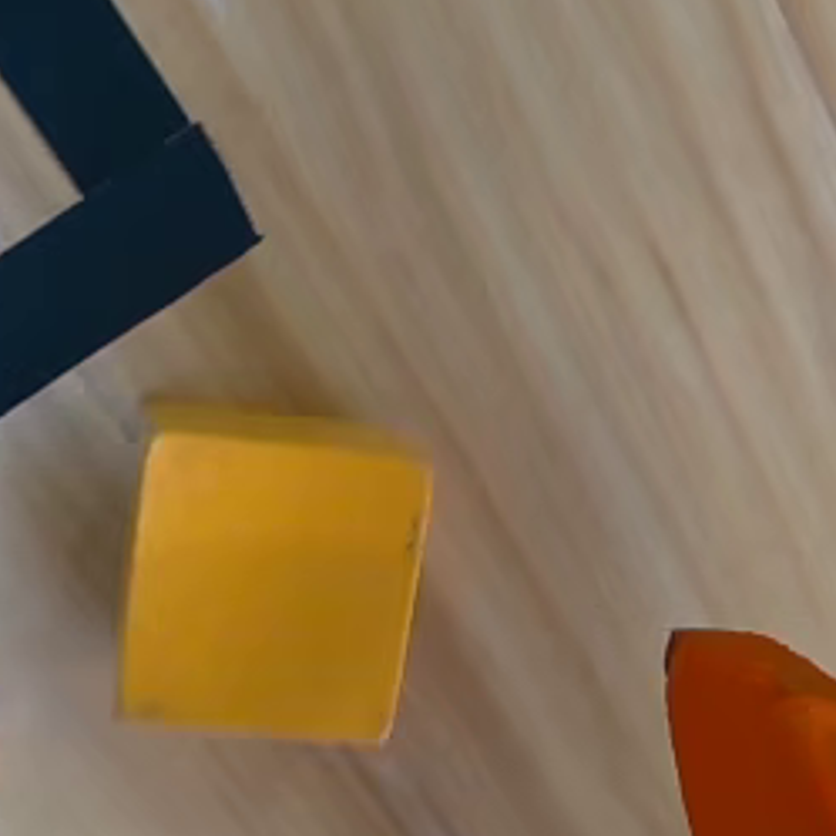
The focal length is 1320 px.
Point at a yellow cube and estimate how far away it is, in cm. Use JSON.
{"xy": [276, 559], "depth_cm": 18.0}
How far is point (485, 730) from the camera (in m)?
0.230
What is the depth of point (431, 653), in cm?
22.5
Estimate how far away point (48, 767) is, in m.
0.221
